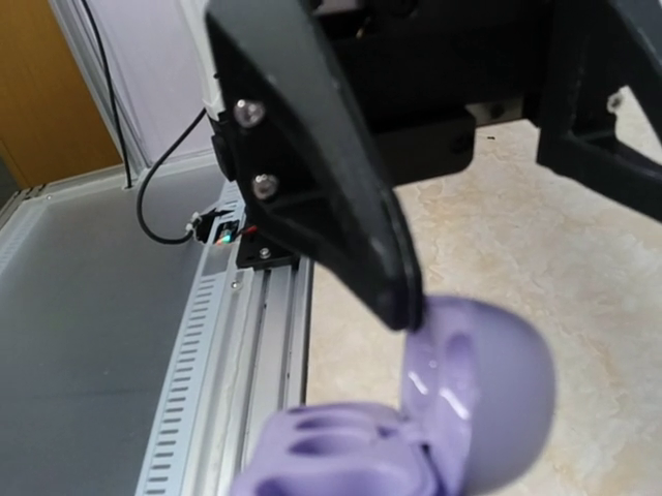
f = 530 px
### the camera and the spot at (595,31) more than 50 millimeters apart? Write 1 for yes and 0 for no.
1

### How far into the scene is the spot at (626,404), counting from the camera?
About 335 millimeters

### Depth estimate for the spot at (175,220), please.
About 675 millimeters

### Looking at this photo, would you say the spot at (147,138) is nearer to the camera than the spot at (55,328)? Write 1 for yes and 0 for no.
0

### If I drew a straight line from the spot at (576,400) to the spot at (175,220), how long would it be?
About 519 millimeters

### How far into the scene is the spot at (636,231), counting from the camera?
About 460 millimeters

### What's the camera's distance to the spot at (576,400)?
About 350 millimeters

